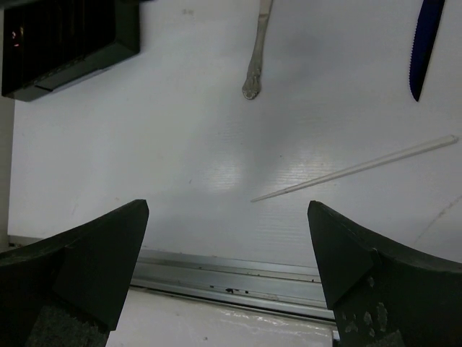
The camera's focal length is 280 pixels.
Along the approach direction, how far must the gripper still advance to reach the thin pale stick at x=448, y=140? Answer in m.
0.124 metres
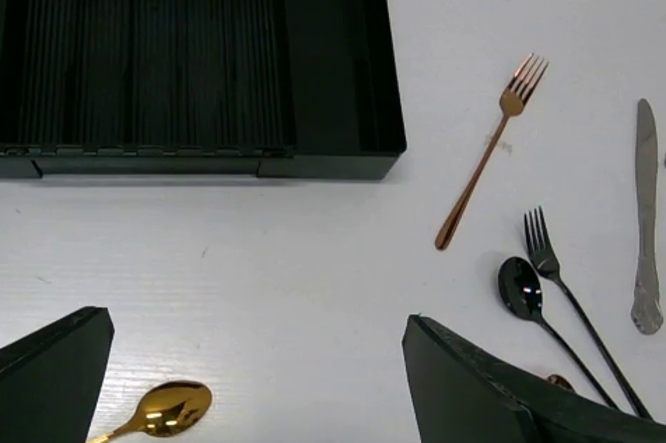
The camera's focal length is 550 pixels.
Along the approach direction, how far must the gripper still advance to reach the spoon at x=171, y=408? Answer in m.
0.078 metres
